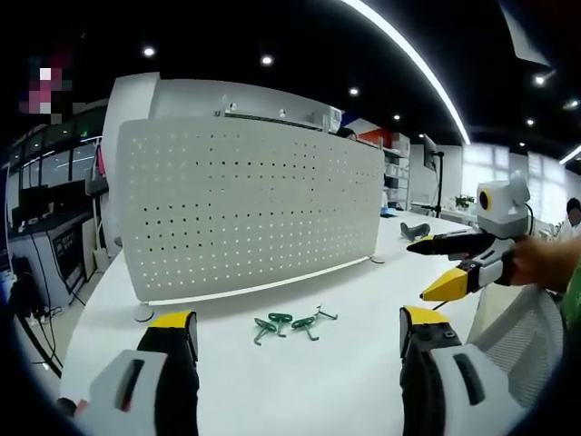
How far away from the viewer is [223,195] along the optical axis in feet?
1.127

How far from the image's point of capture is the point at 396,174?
389.3cm

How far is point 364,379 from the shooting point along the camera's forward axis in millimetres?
189

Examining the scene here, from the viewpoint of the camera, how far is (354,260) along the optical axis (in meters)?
0.589

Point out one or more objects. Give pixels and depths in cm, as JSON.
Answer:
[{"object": "upright perforated mounting plate", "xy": [250, 204], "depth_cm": 37.5}, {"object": "white table", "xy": [344, 381], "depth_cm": 18.9}]

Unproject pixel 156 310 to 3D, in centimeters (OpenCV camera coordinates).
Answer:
(-28.6, 18.0, 28.7)

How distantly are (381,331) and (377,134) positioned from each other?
16.274 feet

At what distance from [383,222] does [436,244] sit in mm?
1072

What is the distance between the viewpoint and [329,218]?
19.33 inches

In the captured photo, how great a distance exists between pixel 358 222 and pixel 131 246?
58.0 centimetres

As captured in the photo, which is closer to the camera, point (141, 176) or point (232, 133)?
point (141, 176)

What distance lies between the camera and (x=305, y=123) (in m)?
2.524

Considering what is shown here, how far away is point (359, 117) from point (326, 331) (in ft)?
15.039

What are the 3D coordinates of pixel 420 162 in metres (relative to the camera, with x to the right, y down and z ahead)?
(3.675, -1.771, 4.570)

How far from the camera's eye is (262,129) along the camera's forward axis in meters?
0.351

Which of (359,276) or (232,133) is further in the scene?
(359,276)

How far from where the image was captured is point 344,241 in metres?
0.541

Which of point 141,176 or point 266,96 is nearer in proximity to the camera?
point 141,176
